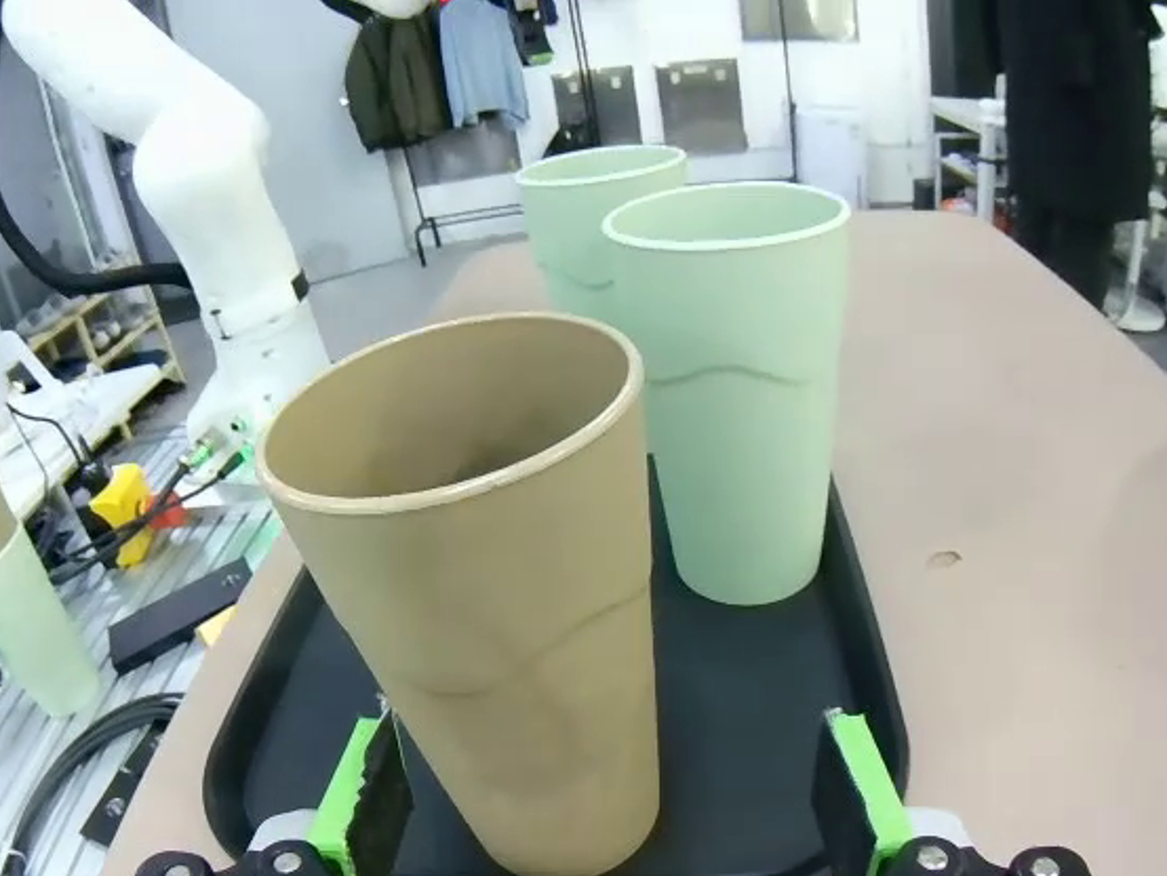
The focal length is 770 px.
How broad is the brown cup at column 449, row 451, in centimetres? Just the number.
7.1
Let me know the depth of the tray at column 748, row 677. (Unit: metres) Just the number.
0.285
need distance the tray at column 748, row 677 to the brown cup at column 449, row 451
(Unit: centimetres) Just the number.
14.7
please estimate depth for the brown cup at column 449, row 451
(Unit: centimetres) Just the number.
21.1
